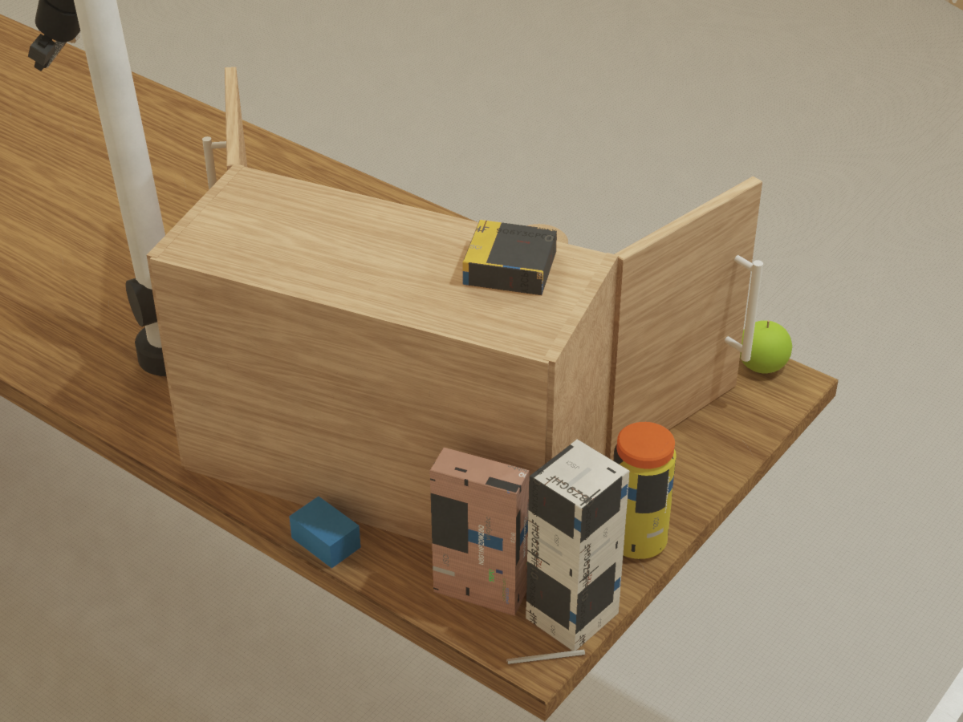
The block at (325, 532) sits 5.7 ft from the camera.
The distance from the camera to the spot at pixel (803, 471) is 10.0 ft.
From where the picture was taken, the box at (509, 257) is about 5.3 ft away.
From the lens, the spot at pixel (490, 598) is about 5.6 ft away.
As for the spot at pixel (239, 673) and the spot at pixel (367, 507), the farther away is the spot at pixel (239, 673).
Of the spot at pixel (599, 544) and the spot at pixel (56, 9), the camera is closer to the spot at pixel (599, 544).
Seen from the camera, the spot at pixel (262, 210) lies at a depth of 5.7 ft.
